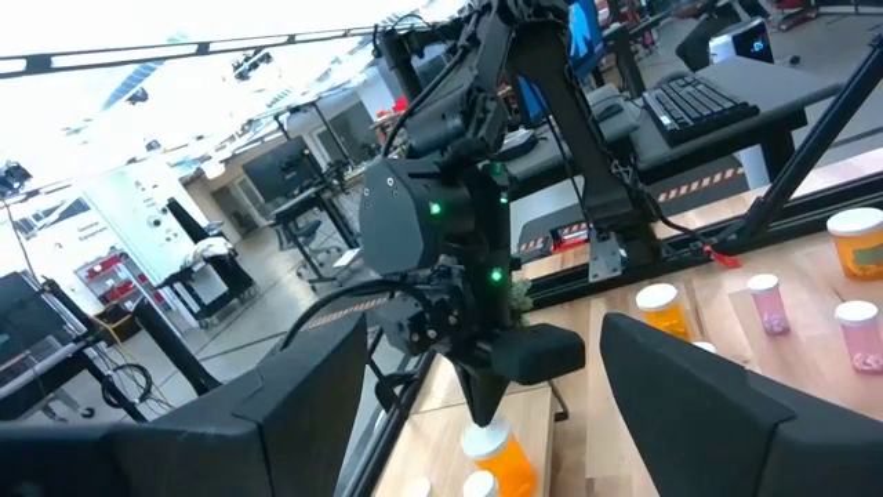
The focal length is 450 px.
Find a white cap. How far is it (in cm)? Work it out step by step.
Position in the image: (654, 298)
Endpoints: (636, 300), (676, 294)
Size in the image = √((676 − 636)² + (300 − 294)²) = 40 px
Actual size ≈ 4.3 cm
Distance from the camera = focal length × actual size ÷ size in the image = 450 × 4.3 ÷ 40 = 48.4 cm
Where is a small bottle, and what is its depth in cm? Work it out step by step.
Position in the image: (765, 282)
Endpoints: (760, 275), (775, 334)
Size in the image = √((775 − 760)² + (334 − 275)²) = 61 px
Actual size ≈ 6.4 cm
Distance from the camera = focal length × actual size ÷ size in the image = 450 × 6.4 ÷ 61 = 47.2 cm
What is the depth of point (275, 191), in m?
4.69
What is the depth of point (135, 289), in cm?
458.6
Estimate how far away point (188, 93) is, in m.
4.60
